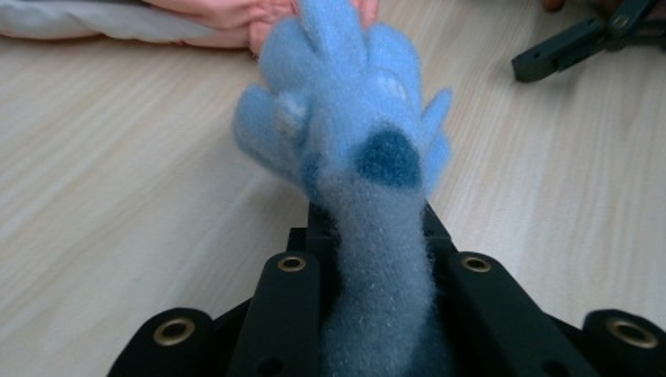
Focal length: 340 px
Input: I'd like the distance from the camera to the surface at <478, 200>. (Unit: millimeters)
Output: 162
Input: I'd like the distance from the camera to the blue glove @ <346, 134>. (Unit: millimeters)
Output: 81
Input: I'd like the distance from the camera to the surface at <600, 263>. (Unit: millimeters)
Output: 157
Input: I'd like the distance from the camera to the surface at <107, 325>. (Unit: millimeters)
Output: 119
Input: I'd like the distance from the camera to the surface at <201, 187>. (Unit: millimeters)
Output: 146
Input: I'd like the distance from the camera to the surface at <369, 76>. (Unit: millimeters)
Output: 88
